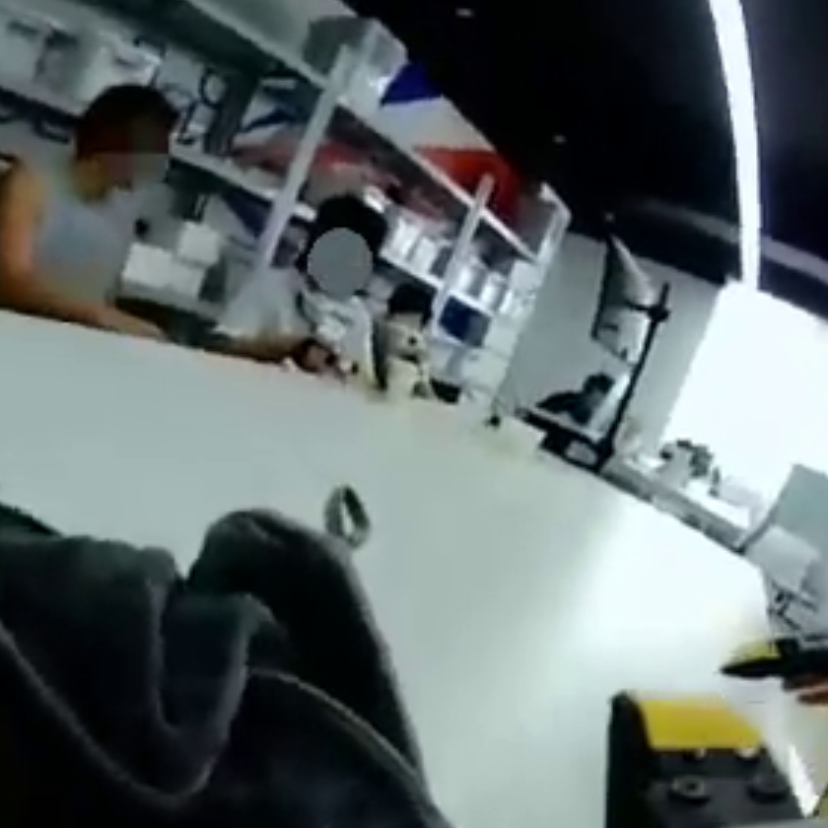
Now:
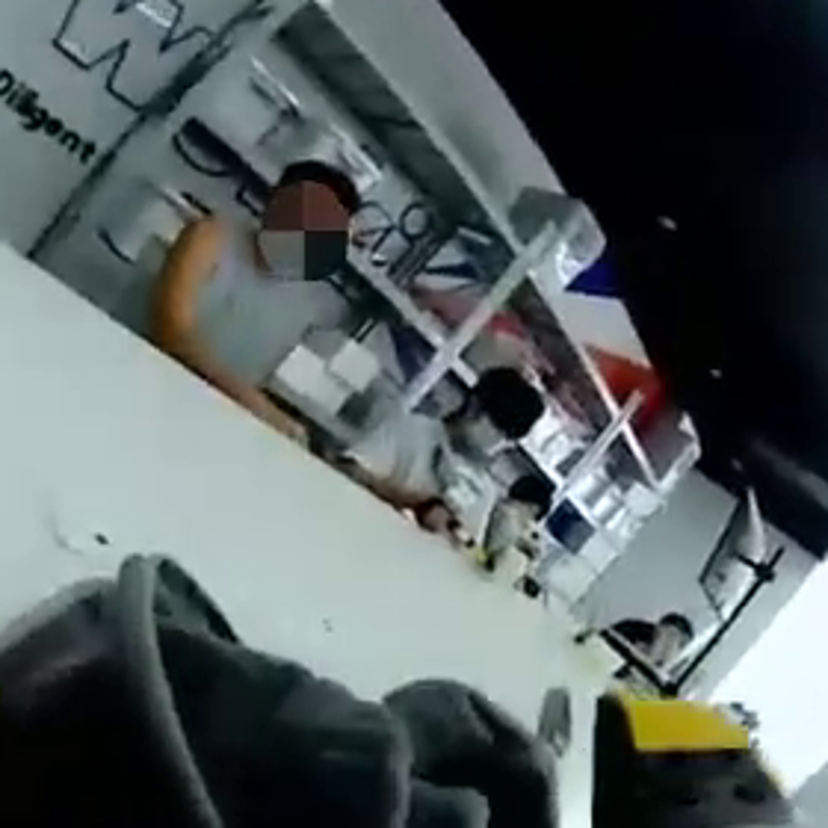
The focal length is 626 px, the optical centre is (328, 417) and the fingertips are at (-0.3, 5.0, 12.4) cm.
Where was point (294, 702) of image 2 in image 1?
[79, 566]
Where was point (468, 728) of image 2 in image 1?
[258, 542]
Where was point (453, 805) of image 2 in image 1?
[227, 609]
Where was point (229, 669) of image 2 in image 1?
[27, 559]
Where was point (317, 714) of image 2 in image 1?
[98, 569]
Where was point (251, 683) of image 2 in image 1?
[45, 563]
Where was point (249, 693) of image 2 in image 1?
[46, 571]
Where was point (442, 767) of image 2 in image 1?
[233, 580]
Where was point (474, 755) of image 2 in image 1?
[267, 563]
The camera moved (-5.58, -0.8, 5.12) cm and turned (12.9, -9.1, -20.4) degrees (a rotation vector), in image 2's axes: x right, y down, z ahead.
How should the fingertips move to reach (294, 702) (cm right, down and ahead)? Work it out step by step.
In image 1: (79, 566)
Lens distortion: too large to triangulate
Depth by eye ≈ 13.6 cm
Right of the camera ≈ -0.8 cm
Down from the camera ≈ 6.7 cm
From the fingertips = (right, down, depth) − fingertips = (-0.8, 6.7, 13.6) − (-0.3, 5.0, 12.4) = (-0.5, 1.7, 1.2) cm
Is that point where the fingertips would close? maybe
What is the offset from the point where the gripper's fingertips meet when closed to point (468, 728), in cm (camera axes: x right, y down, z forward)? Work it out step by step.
In image 1: (258, 542)
Lens distortion: too large to triangulate
Depth by eye ≈ 18.5 cm
Right of the camera ≈ 4.6 cm
Down from the camera ≈ 10.3 cm
From the fingertips = (right, down, depth) − fingertips = (4.6, 10.3, 18.5) − (-0.3, 5.0, 12.4) = (4.9, 5.3, 6.1) cm
Is that point where the fingertips would close? no
